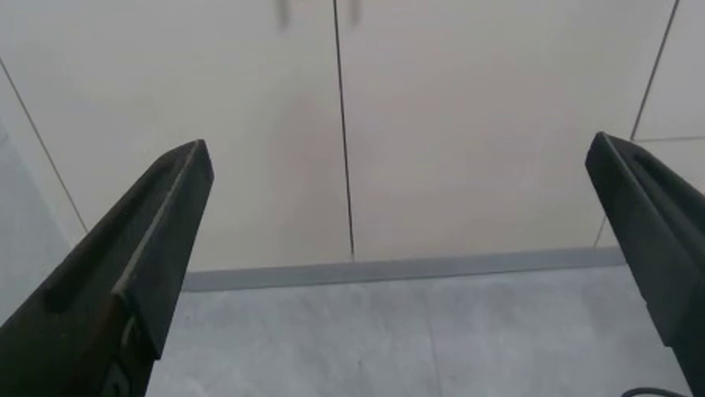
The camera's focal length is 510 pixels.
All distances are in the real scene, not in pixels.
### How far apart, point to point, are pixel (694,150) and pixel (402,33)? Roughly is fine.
Approx. 21 inches

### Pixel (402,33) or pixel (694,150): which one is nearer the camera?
Pixel (402,33)

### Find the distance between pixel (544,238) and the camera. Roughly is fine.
Approx. 35 inches

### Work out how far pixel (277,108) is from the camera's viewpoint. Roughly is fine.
Approx. 27 inches

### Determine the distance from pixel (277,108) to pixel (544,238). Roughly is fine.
Approx. 21 inches

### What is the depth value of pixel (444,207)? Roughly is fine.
Approx. 32 inches

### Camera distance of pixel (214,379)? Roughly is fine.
Approx. 34 inches

